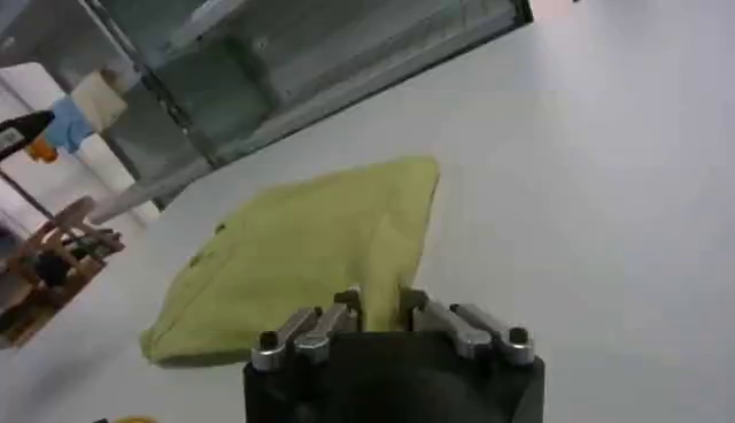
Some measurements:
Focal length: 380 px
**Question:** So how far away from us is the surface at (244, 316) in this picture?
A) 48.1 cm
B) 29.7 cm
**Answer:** B) 29.7 cm

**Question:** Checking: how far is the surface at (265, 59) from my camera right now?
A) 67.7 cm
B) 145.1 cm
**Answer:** B) 145.1 cm

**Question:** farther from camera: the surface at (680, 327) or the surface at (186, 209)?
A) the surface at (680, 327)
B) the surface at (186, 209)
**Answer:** B) the surface at (186, 209)

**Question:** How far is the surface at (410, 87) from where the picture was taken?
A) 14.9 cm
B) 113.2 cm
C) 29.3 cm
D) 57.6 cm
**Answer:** D) 57.6 cm

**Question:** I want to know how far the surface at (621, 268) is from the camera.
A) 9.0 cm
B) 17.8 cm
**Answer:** B) 17.8 cm

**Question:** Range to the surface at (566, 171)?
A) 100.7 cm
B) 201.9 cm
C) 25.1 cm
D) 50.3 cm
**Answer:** C) 25.1 cm

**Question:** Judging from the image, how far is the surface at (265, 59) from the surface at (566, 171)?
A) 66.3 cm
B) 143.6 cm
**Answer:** B) 143.6 cm

